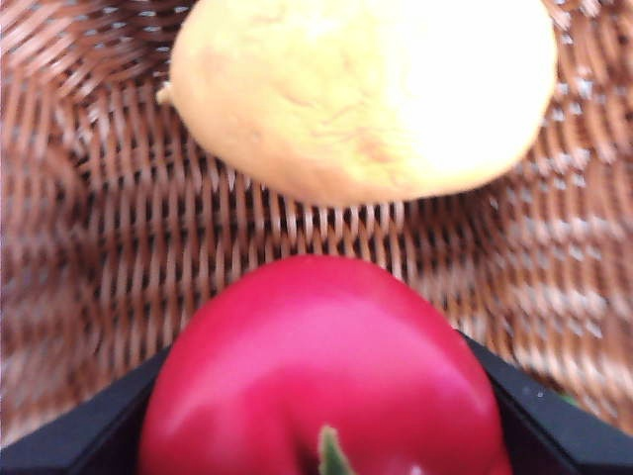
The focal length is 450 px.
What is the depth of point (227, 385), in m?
0.070
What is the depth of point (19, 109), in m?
0.129
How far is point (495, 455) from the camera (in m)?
0.077
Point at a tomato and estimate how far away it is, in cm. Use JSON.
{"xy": [325, 371], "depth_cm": 7.0}
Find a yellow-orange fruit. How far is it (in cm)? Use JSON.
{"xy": [361, 94], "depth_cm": 9.3}
